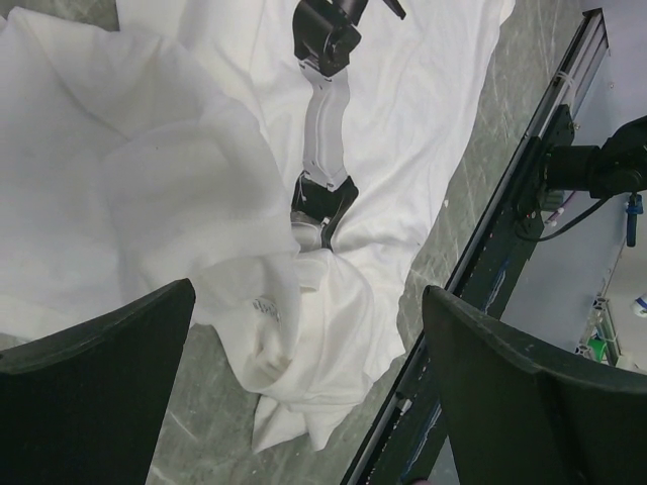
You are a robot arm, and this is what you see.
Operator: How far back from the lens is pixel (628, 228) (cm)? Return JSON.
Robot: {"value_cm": 92.5}
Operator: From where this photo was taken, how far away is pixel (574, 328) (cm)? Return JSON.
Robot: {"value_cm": 80.6}
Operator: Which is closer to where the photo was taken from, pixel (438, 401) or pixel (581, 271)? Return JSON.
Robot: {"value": "pixel (438, 401)"}
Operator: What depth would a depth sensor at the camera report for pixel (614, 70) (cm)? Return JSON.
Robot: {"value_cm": 70.0}
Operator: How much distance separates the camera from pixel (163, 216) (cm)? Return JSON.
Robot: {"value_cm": 19.0}
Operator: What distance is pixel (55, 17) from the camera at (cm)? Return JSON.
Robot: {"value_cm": 19.4}
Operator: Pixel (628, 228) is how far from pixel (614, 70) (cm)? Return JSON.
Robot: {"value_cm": 40.8}
